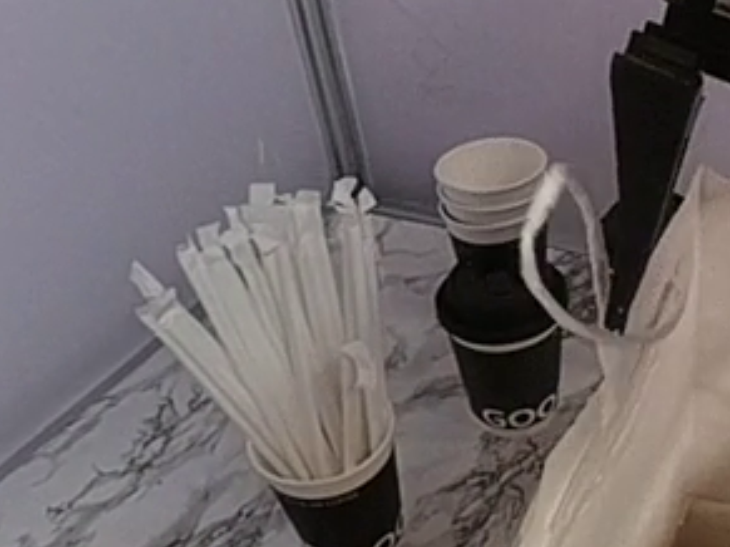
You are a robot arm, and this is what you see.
<question>Straight-line distance, the surface at (x=460, y=41) to the surface at (x=309, y=104) in millimetres? Roughly is fine. Return JSON.</question>
<answer>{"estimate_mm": 205}</answer>
<question>Straight-line distance, the surface at (x=327, y=530) to the surface at (x=693, y=76) in millimetres? Roughly is fine. Return JSON.</question>
<answer>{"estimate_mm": 378}</answer>
<question>Straight-line distance, the surface at (x=91, y=412) to the surface at (x=354, y=262) in millimetres? Roughly is fine. Return JSON.</question>
<answer>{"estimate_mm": 383}</answer>
<question>What depth does the camera see the surface at (x=327, y=530) at in millimetres? Roughly is fine. Return JSON.</question>
<answer>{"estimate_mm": 492}</answer>
